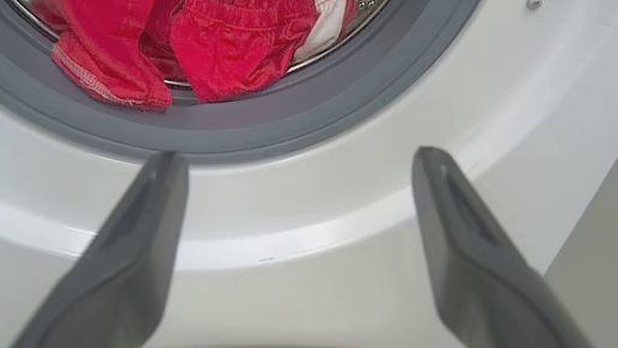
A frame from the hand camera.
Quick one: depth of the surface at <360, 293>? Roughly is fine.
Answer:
0.44 meters
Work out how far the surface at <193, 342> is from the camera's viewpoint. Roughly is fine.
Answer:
0.46 meters
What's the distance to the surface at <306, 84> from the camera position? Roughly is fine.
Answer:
0.37 meters
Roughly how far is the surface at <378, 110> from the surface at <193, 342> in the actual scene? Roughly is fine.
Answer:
0.23 meters
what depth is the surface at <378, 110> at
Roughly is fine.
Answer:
0.36 meters
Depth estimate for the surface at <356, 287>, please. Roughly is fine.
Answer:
0.44 meters
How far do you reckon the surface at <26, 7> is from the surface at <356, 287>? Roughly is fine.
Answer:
0.30 meters
